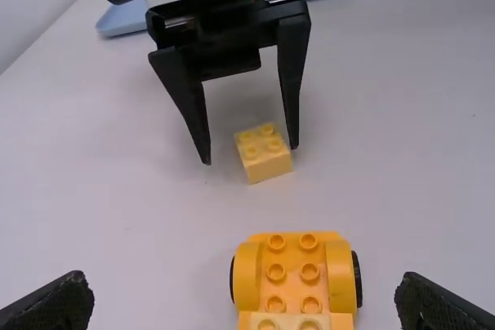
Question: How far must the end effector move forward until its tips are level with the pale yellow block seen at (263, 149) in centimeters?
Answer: About 13 centimetres.

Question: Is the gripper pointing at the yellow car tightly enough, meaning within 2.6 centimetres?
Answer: No.

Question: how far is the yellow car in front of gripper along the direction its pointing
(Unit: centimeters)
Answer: About 4 centimetres.

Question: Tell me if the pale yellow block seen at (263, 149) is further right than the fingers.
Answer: Yes.

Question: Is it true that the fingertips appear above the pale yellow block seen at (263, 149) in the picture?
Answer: No.

